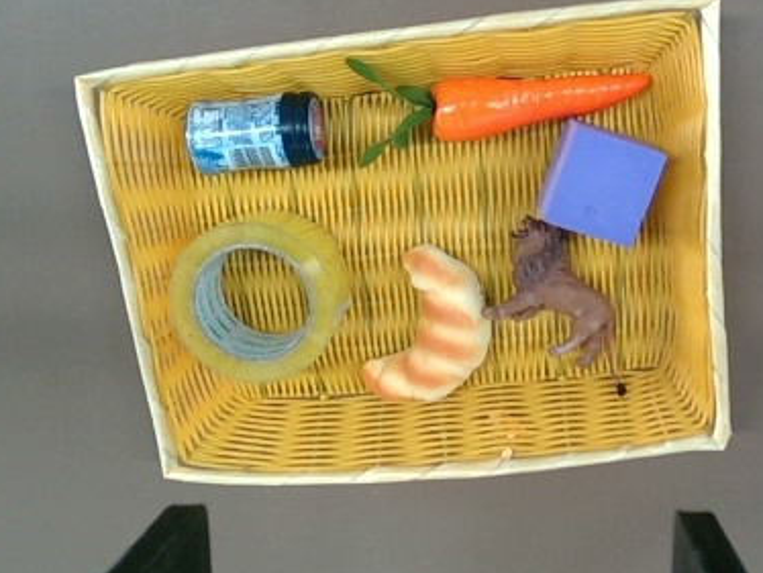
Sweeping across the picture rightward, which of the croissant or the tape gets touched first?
The tape.

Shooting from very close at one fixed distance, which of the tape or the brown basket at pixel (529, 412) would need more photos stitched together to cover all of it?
The brown basket.

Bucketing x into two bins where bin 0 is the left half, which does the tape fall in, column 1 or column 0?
Column 0.

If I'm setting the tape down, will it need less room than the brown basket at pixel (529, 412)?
Yes.

